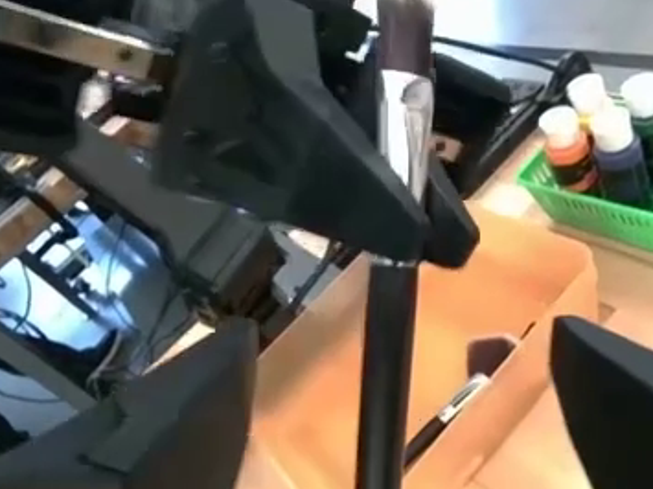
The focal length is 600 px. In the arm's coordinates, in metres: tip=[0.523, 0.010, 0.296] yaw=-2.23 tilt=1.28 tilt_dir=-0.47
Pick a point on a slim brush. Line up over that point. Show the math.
Slim brush: pixel (385, 381)
Where the gripper would land: below the image
Offset right in the image ~ -0.018 m
Offset up in the image ~ 0.012 m
Image right, in the arm's axes = (cos(yaw), sin(yaw)) = (cos(-2.23), sin(-2.23)) = (-0.612, -0.790)
Image up, in the arm's axes = (-sin(yaw), cos(yaw)) = (0.790, -0.612)
Move = offset right * image right + offset up * image up = -0.018 * (-0.612, -0.790) + 0.012 * (0.790, -0.612) = (0.020, 0.007) m
Goal = tip + move = (0.523, 0.010) + (0.020, 0.007) = (0.543, 0.017) m
Length of the move = sqrt(0.020**2 + 0.007**2) = 0.021 m
Lined up already (within 0.02 m)? 0.021 >= 0.02, so no
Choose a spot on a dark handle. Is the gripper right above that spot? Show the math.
Dark handle: pixel (381, 454)
Where the gripper would land: below the image
Offset right in the image ~ -0.025 m
Offset up in the image ~ 0.001 m
Image right, in the arm's axes = (cos(yaw), sin(yaw)) = (cos(-2.23), sin(-2.23)) = (-0.612, -0.790)
Image up, in the arm's axes = (-sin(yaw), cos(yaw)) = (0.790, -0.612)
Move = offset right * image right + offset up * image up = -0.025 * (-0.612, -0.790) + 0.001 * (0.790, -0.612) = (0.016, 0.019) m
Goal = tip + move = (0.523, 0.010) + (0.016, 0.019) = (0.539, 0.029) m
Length of the move = sqrt(0.016**2 + 0.019**2) = 0.025 m
Lined up (within 0.02 m)? 0.025 >= 0.02, so no
